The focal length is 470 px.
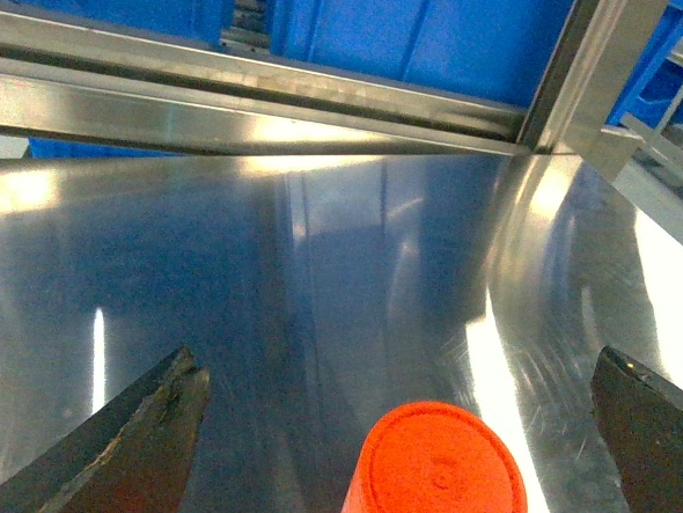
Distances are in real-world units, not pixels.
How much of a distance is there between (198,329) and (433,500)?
0.184 metres

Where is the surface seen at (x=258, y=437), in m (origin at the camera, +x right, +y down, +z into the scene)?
(-0.039, 0.085, 0.220)

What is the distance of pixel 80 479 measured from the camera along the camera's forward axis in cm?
6.5

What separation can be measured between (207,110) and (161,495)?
362mm

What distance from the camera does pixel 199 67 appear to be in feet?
1.345

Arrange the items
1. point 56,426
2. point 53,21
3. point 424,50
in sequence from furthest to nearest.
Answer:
point 424,50, point 53,21, point 56,426

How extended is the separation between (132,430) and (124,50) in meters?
0.399

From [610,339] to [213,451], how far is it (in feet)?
0.852

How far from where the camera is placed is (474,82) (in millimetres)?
509

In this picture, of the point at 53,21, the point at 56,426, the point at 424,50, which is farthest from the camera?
the point at 424,50

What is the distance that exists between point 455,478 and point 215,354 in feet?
0.540

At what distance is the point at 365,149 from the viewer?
46.1cm

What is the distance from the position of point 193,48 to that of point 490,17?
0.290 m

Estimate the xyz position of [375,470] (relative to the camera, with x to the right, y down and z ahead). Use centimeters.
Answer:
(0.9, 5.6, 12.1)

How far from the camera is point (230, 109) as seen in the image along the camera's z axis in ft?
1.326

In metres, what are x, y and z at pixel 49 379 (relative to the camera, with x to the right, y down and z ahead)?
(-0.143, 0.060, 0.232)

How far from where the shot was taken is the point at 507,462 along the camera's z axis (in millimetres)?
126

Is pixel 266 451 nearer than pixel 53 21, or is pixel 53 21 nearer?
pixel 266 451

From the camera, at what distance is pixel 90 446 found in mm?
70

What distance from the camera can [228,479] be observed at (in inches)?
7.96

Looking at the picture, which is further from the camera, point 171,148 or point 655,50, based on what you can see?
point 655,50

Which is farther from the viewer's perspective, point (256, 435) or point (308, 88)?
point (308, 88)

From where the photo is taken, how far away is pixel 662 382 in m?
0.084
